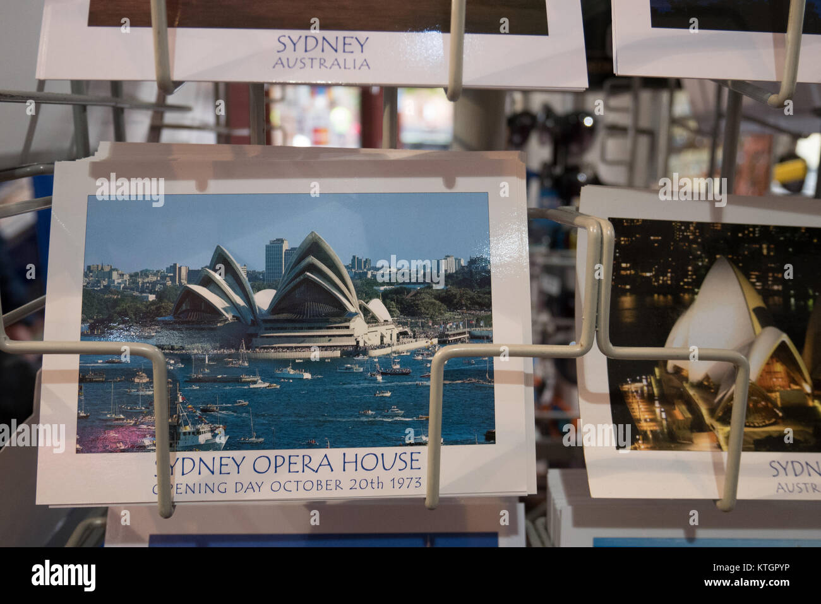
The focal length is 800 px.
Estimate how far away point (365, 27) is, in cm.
22.8
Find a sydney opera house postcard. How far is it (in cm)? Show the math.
Position in the image: (289, 327)
Edges: (47, 336), (527, 319)
Apparent span = √((527 − 47)² + (336 − 319)²) = 480 px
Real span ≈ 14.9 cm
Depth = focal length × real span ÷ apparent span = 800 × 14.9 ÷ 480 = 24.8 cm
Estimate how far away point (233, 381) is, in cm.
24.6
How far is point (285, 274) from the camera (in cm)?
25.0
